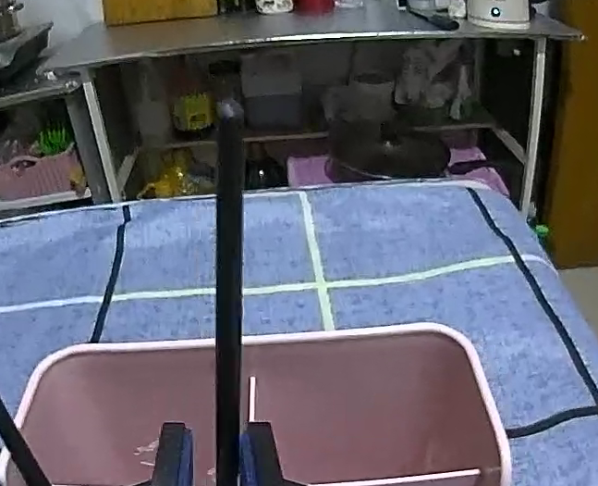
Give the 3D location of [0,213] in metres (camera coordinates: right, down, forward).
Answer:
(-0.703, -0.083, 1.222)

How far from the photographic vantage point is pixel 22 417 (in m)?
0.160

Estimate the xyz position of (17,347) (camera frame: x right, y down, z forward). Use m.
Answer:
(-0.211, 0.077, 0.385)

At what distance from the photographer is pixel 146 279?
0.450 meters

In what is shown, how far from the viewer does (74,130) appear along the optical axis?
1157 mm

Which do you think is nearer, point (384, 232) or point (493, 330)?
point (493, 330)

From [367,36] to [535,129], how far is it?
0.466 meters

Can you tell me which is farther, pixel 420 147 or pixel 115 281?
pixel 420 147

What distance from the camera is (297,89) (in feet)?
4.865

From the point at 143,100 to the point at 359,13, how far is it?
59.4 cm

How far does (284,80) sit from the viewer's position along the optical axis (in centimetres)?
147.1

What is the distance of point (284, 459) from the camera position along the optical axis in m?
0.208

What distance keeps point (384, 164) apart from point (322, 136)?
0.242m

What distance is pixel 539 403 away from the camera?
31.7 cm

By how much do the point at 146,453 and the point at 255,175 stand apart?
1434mm

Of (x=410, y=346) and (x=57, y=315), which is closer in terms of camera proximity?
(x=410, y=346)

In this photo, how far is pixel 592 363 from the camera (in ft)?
1.108

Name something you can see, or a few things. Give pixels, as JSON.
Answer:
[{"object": "single black chopstick", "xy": [228, 328]}]
